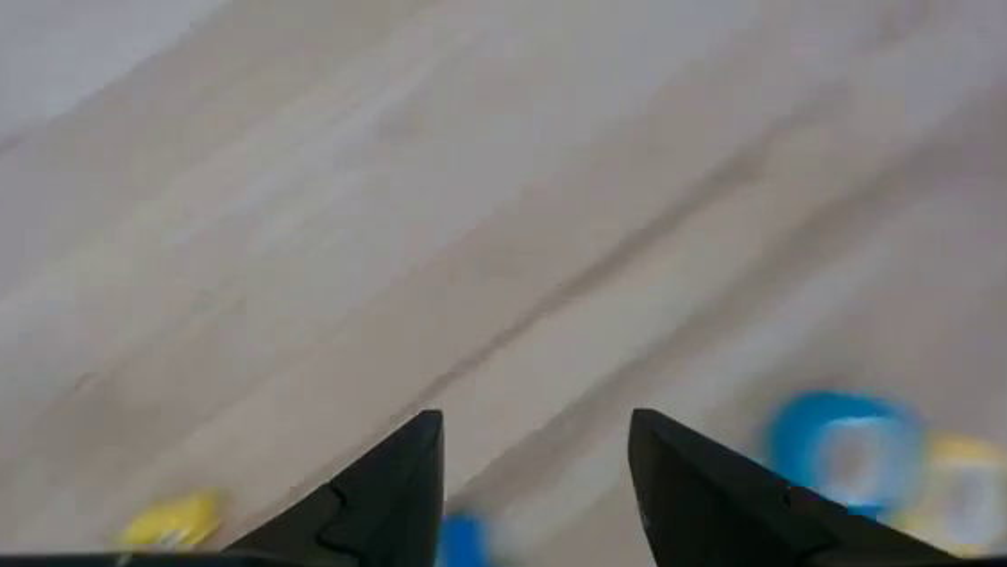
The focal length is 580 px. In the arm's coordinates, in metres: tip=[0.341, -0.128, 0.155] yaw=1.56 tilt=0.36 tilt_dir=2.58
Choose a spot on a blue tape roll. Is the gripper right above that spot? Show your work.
Blue tape roll: at (827, 419)
Going straight down, the gripper lands at: (437, 354)
Error right in the picture ~ 0.178 m
Error up in the picture ~ -0.030 m
Picture right, in the arm's axes = (cos(yaw), sin(yaw)) = (cos(1.56), sin(1.56)) = (0.011, 1.000)
Picture up, in the arm's axes = (-sin(yaw), cos(yaw)) = (-1.000, 0.011)
Move = error right * picture right + error up * picture up = 0.178 * (0.011, 1.000) + (-0.030) * (-1.000, 0.011) = (0.032, 0.178) m
Target = tip + move = (0.341, -0.128) + (0.032, 0.178) = (0.373, 0.050) m
Distance to move = sqrt(0.032**2 + 0.178**2) = 0.181 m
Lined up (within 0.02 m)? 0.181 >= 0.02, so no
